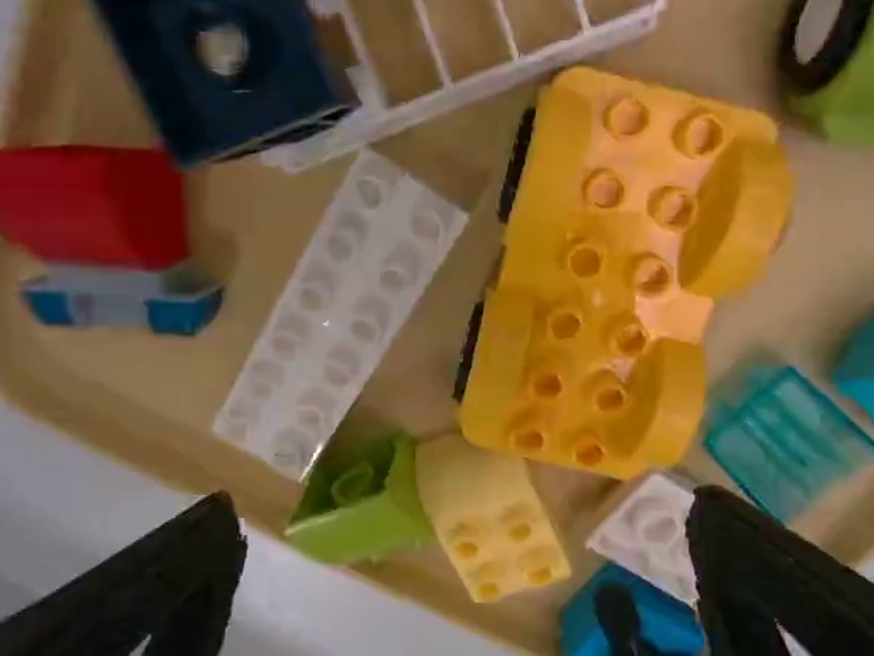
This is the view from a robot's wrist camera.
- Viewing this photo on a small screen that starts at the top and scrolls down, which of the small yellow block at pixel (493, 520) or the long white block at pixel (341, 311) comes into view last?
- the small yellow block
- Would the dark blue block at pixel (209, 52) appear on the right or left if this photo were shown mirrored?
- right
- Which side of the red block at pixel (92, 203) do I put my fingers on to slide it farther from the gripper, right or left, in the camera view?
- right
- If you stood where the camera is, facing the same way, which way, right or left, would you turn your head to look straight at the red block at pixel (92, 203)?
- left
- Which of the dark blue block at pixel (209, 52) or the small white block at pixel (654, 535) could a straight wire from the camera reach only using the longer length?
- the small white block
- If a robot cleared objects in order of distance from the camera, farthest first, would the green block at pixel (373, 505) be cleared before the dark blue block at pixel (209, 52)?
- yes
